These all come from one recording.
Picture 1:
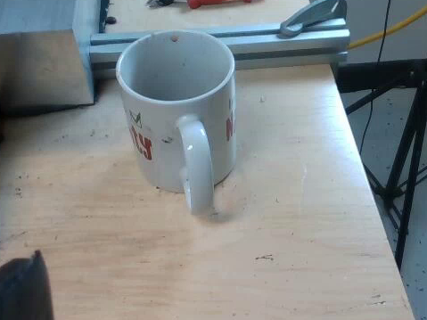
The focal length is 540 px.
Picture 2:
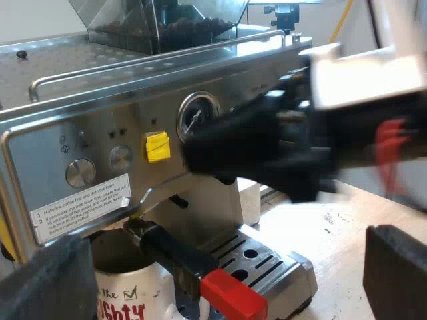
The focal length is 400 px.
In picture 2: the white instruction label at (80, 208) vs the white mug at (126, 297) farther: white mug
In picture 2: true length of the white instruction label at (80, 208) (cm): 7
